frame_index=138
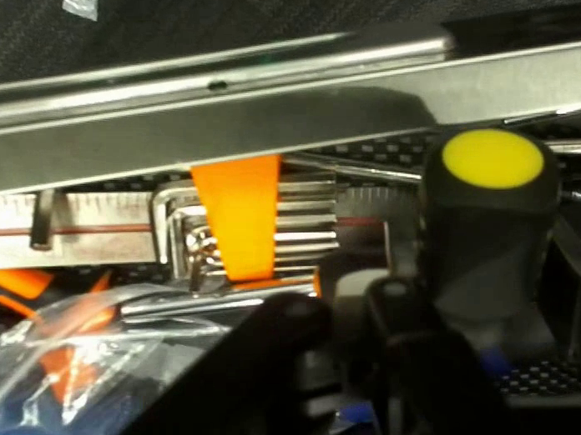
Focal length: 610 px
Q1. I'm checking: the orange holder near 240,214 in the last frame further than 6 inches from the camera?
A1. Yep

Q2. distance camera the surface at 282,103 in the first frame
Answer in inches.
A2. 6.6 inches

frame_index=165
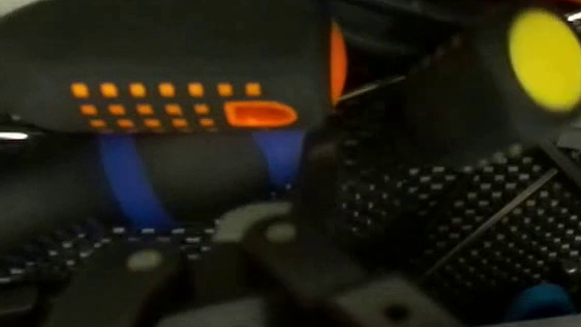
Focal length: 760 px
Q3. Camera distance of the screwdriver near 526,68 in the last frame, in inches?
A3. 7.0 inches

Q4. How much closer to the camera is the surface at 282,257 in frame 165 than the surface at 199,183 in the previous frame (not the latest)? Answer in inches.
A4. 4.1 inches

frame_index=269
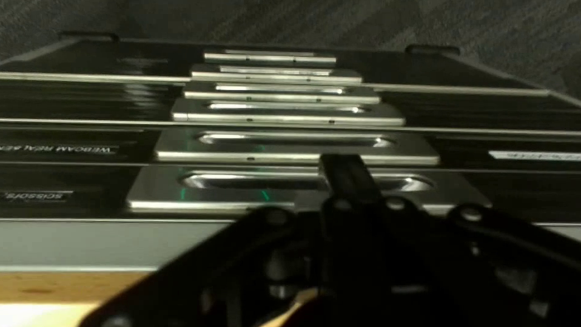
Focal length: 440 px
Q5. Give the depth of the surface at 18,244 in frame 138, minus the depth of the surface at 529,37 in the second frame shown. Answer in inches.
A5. 1.6 inches

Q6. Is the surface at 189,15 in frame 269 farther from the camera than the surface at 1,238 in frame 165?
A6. Yep

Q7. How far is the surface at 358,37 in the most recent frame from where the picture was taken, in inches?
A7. 40.7 inches

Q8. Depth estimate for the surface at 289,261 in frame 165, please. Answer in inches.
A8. 4.4 inches

